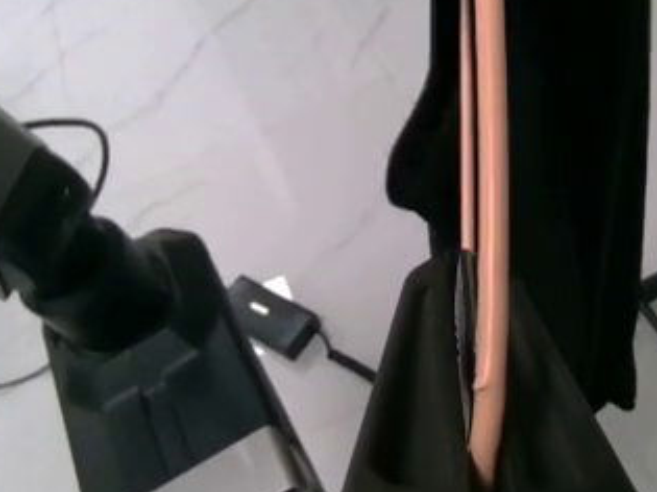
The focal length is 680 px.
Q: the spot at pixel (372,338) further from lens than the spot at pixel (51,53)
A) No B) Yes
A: A)
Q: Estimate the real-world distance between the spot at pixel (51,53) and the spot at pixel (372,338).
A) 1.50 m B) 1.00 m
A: A)
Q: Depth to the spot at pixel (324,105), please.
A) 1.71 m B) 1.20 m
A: A)
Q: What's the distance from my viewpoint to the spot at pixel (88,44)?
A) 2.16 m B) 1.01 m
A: A)
